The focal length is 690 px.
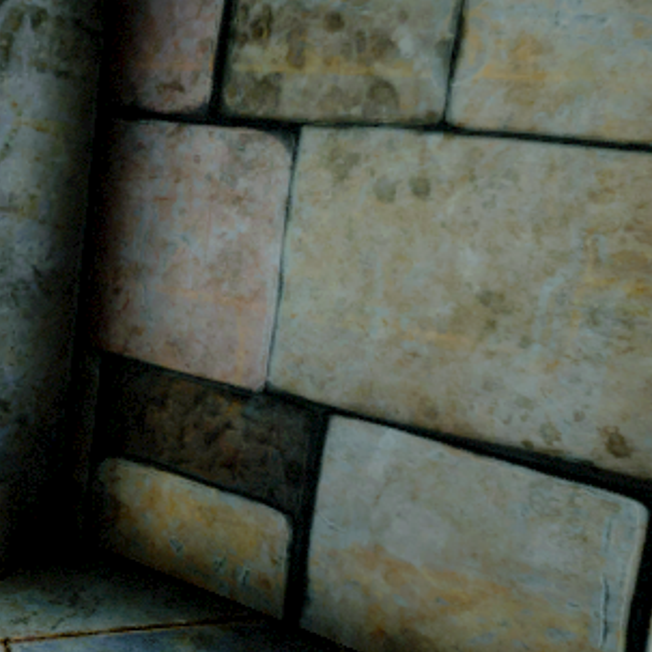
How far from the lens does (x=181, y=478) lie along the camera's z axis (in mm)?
1181

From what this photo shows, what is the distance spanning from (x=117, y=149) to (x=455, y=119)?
0.55m

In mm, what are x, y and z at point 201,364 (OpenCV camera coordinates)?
(-212, 61, 1141)

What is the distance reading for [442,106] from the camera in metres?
0.99

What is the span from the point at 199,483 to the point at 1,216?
1.79 feet

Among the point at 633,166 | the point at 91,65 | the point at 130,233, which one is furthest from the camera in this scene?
the point at 130,233

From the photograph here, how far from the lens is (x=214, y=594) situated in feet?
3.90

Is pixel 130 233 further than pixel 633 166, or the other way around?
pixel 130 233

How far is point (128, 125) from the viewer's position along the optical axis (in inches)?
43.9

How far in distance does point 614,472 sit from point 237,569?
0.57m

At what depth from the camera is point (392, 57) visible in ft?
3.25

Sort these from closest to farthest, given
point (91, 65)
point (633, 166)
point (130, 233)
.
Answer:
point (633, 166) < point (91, 65) < point (130, 233)

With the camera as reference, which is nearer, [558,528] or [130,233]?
[558,528]

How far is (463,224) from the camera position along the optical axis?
1.00 meters

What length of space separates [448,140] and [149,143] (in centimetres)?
48

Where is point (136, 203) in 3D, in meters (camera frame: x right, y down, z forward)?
(-0.33, -0.21, 1.13)

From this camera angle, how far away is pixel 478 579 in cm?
107

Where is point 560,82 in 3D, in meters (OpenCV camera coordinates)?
(0.30, -0.32, 0.95)

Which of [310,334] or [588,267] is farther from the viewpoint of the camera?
[310,334]

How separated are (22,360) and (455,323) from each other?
67cm

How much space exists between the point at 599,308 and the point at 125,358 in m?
0.72

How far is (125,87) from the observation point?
3.62 feet

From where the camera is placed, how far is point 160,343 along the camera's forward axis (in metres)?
1.16
